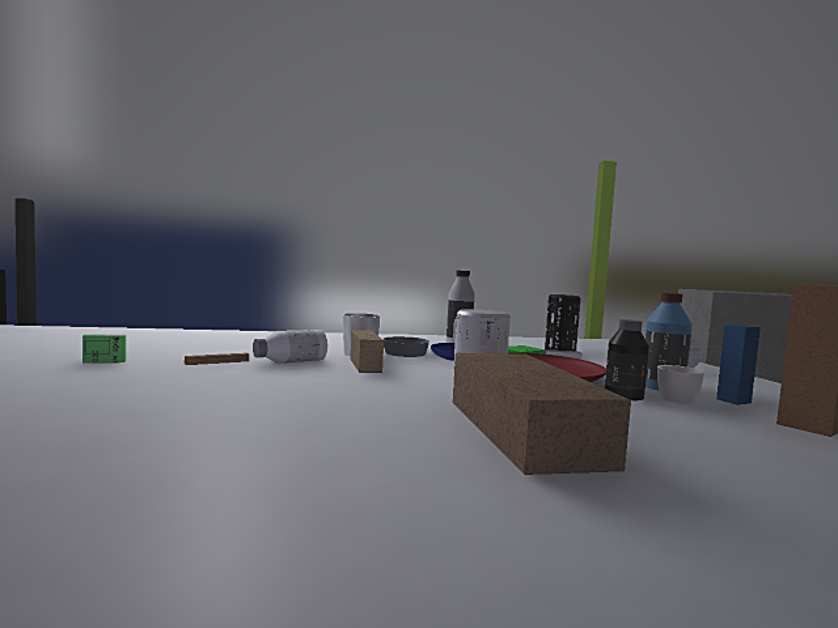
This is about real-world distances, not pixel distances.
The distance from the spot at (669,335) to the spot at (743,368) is 0.103 m.
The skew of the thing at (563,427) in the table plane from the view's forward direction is 12°.
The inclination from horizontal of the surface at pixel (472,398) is 90°.
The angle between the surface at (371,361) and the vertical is 0°.
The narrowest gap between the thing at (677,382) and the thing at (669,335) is 0.018 m.
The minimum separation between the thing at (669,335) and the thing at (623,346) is 0.056 m.
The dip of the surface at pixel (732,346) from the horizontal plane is 90°.
